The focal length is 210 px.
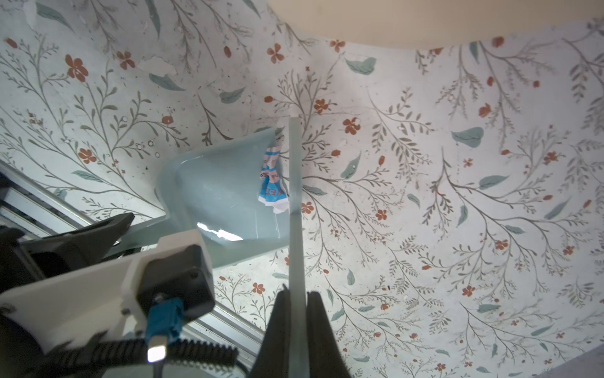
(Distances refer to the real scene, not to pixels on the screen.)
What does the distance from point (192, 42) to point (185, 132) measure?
7.5cm

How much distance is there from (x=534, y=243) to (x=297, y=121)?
0.329m

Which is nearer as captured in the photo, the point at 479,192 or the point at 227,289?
the point at 479,192

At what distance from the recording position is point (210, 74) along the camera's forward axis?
0.193 meters

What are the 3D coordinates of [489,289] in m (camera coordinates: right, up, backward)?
(0.264, -0.137, -0.294)

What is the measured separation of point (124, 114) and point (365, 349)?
0.434 m

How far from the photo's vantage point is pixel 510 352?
1.131 ft

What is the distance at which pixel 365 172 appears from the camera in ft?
0.751

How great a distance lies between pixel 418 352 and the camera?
34.2 cm

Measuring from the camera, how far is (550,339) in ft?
1.096

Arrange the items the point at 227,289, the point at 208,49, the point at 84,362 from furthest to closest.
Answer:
the point at 227,289 > the point at 208,49 > the point at 84,362

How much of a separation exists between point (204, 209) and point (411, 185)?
0.752 feet

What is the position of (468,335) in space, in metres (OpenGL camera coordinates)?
(0.262, -0.219, -0.328)

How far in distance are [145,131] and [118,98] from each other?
33 millimetres

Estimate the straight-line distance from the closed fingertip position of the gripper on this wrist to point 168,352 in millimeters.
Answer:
63

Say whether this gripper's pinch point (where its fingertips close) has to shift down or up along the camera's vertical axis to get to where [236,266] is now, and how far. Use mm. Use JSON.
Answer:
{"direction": "down", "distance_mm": 49}

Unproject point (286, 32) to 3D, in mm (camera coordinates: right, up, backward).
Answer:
(-11, 122, -181)

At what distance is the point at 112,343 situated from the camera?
0.320ft

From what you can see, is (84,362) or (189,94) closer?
(84,362)

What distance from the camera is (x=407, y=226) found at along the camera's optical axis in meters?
0.255

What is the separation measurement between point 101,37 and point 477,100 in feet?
1.129

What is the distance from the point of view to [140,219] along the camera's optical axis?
0.246 meters

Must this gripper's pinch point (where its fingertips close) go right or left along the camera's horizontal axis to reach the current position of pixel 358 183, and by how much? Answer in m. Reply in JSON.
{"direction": "right", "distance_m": 0.065}

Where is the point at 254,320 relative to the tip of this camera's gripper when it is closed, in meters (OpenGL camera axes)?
(-0.066, -0.137, -0.216)

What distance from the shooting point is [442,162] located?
0.741 ft

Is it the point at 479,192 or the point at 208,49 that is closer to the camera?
the point at 208,49

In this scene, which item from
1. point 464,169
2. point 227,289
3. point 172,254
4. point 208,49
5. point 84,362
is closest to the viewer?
point 84,362
